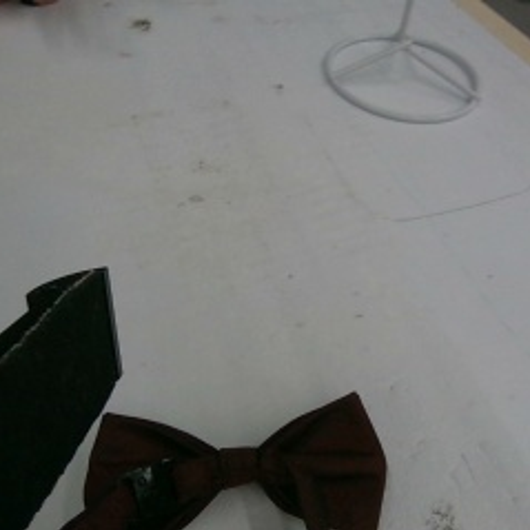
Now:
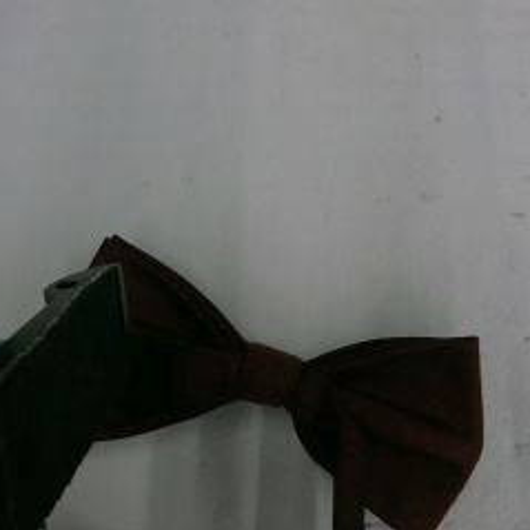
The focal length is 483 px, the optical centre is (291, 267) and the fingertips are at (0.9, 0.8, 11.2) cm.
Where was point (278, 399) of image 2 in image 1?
[248, 475]
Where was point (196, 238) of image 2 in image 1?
[162, 398]
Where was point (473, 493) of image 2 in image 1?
[396, 496]
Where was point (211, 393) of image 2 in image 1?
[204, 486]
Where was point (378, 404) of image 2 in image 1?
[311, 454]
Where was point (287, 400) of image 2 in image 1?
[254, 472]
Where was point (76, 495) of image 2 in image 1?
out of view
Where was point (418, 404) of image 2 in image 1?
[335, 445]
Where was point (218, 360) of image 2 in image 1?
[201, 462]
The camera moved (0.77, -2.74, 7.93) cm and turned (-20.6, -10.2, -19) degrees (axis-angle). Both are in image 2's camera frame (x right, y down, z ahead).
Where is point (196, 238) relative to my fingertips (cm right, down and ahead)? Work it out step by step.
In image 1: (162, 398)
Lens distortion: small
Corrected for the turn = (162, 398) rotated by (20.6, 10.2, 19) degrees = (246, 190)
Parallax in x = 246 - 196 = 50 px
Pixels from centre = 246 - 291 = -45 px
Depth = (focal length × move right - pixels from centre × move ahead) / parallax = (483 × 0.77 - (-45) × 7.93) / 50 = (371.91 - (-356.85)) / 50 = 728.76 / 50 = 14.6 cm
Right of the camera = (x - centre x) × depth / focal length = (196 - 291) × 14.6 / 483 = -2.9 cm
Down from the camera = (y - centre y) × depth / focal length = (238 - 267) × 14.6 / 483 = -0.9 cm
Offset = (right, down, depth) - fingertips = (-2.9, -0.9, 14.6) - (0.9, 0.8, 11.2) = (-3.8, -1.7, 3.4) cm
Would the fingertips close on that exact spot? no
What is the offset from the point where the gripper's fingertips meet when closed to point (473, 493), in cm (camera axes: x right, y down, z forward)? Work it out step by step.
In image 1: (396, 496)
Lens distortion: small
Corrected for the turn = (396, 496) rotated by (20.6, 10.2, 19) degrees = (424, 348)
Parallax in y = 348 - 493 = -145 px
Pixels from centre = 348 - 267 = 81 px
Depth = (focal length × move down - pixels from centre × move ahead) / parallax = (483 × (-2.74) - 81 × 7.93) / (-145) = (-1323.42 - 642.33) / (-145) = -1965.75 / (-145) = 13.6 cm
Right of the camera = (x - centre x) × depth / focal length = (473 - 291) × 13.6 / 483 = 5.1 cm
Down from the camera = (y - centre y) × depth / focal length = (493 - 267) × 13.6 / 483 = 6.4 cm
Offset = (right, down, depth) - fingertips = (5.1, 6.4, 13.6) - (0.9, 0.8, 11.2) = (4.2, 5.6, 2.4) cm
Would the fingertips close on that exact spot? no
